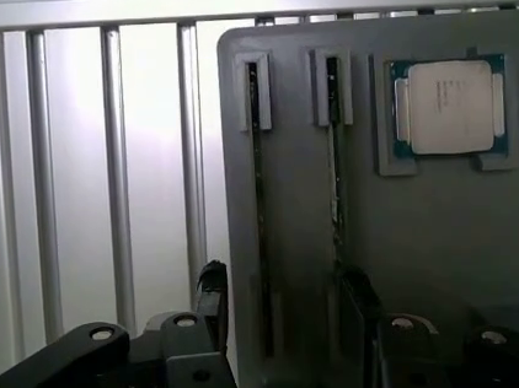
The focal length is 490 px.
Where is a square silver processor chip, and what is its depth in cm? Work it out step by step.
Location: (449, 102)
Opposite edges: (395, 110), (503, 103)
Apparent size = √((503 − 395)² + (110 − 103)²) = 108 px
Actual size ≈ 4.9 cm
Depth = focal length × actual size ÷ apparent size = 490 × 4.9 ÷ 108 = 22.2 cm
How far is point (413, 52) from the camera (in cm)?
22.8
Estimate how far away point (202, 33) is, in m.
0.24
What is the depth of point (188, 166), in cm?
25.0
